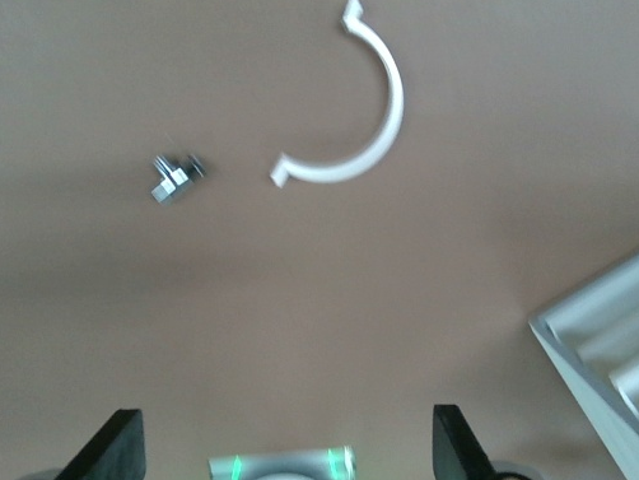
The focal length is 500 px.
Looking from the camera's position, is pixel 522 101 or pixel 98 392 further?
pixel 98 392

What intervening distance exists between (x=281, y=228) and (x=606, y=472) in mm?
590

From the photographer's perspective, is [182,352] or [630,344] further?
[182,352]

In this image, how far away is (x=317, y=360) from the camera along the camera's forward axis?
61.1 centimetres

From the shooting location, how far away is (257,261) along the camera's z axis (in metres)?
0.562

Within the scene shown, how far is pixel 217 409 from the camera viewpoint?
24.64 inches

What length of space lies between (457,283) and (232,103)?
0.329 metres

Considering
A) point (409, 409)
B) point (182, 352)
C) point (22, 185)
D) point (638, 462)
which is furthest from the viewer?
point (409, 409)

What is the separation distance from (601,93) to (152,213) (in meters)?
0.501

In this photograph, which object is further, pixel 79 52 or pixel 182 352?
pixel 182 352

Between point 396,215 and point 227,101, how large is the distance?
0.220 metres

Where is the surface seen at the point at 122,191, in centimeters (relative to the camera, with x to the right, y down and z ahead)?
(-21.0, -5.2, 52.5)

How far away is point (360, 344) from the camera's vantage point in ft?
1.992

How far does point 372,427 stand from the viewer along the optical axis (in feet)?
2.135

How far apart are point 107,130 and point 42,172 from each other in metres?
0.084

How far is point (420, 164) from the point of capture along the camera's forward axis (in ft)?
1.758

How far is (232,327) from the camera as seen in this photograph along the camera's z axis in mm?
588

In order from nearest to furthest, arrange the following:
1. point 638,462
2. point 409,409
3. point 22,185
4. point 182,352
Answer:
point 638,462
point 22,185
point 182,352
point 409,409

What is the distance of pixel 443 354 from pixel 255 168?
32.8cm

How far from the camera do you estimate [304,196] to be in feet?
1.772

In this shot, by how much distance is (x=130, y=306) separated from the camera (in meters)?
0.571

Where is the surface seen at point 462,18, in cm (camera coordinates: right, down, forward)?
(14.3, -22.2, 48.8)

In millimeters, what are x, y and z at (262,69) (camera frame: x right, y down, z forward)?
(-57, -172, 492)
